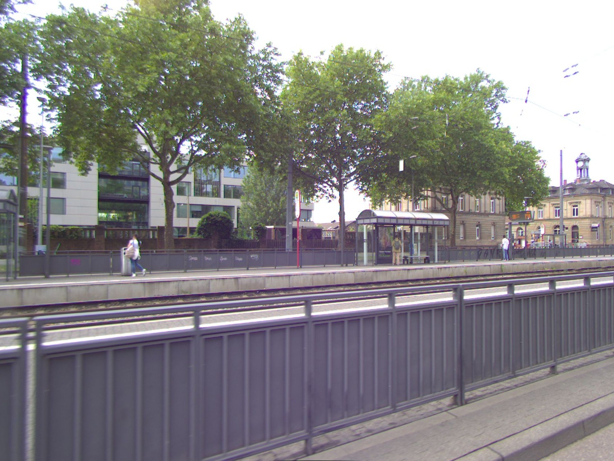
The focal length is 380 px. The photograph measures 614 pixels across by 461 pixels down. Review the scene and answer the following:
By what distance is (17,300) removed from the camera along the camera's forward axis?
1025 centimetres

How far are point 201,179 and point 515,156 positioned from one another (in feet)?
174

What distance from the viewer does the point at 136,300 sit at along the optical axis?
10.9m

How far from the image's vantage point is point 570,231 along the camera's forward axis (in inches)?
2902

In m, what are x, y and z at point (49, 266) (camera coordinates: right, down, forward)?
(-9.51, 1.29, 14.23)

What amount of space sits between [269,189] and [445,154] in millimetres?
24600

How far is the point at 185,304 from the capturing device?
10091 millimetres

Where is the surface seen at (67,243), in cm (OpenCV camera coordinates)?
(-1869, 95, 3002)

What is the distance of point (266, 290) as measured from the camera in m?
12.8

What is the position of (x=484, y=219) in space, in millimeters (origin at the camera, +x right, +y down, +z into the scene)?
(26273, -1484, 55082)

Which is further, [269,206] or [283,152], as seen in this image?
[269,206]

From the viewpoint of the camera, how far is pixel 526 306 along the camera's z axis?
3578 mm

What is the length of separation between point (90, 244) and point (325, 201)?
20838 mm

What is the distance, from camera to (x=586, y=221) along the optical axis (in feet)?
232

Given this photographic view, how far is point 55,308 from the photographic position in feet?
32.7

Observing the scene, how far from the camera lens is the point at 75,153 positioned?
81.2ft

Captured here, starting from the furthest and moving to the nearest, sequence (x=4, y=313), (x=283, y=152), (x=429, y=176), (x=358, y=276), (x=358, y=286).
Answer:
(x=429, y=176) > (x=283, y=152) > (x=358, y=276) > (x=358, y=286) > (x=4, y=313)

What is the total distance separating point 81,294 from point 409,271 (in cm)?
1282

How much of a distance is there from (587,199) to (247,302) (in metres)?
82.4

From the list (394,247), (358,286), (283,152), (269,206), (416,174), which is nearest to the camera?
(358,286)

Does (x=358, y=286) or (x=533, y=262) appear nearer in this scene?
(x=358, y=286)

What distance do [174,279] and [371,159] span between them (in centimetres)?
2423

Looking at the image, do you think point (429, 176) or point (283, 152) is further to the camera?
point (429, 176)
